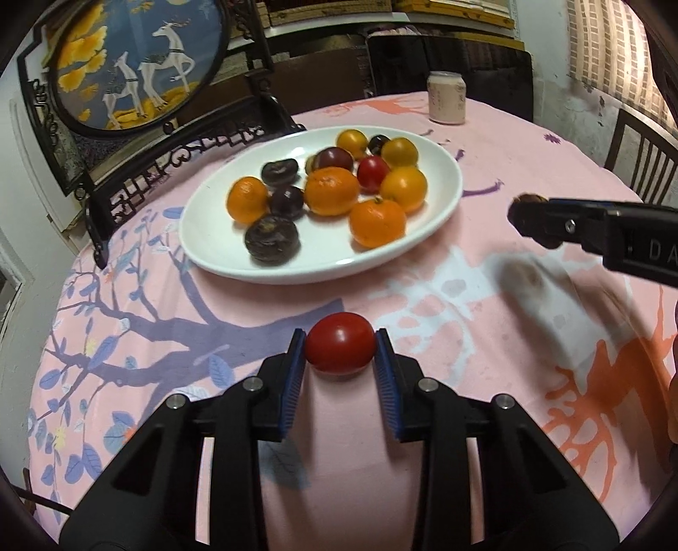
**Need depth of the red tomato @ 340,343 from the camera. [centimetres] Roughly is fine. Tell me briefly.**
The distance between the lens and the red tomato @ 340,343 is 11 cm.

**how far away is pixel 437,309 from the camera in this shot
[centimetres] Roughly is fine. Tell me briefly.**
Pixel 437,309 has a depth from the camera of 15 cm.

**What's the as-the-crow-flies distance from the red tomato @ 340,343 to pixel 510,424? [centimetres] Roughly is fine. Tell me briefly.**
The distance separating the red tomato @ 340,343 and pixel 510,424 is roughly 7 cm.

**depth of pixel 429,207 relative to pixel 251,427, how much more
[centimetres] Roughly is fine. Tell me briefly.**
The depth gap between pixel 251,427 and the farther pixel 429,207 is 14 cm.

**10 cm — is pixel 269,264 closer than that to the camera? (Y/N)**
N

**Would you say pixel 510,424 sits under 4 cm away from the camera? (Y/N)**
N

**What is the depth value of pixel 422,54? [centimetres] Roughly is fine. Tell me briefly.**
Looking through the camera, pixel 422,54 is about 171 cm away.

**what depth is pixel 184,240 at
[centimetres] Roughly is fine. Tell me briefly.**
Pixel 184,240 is at a depth of 18 cm.

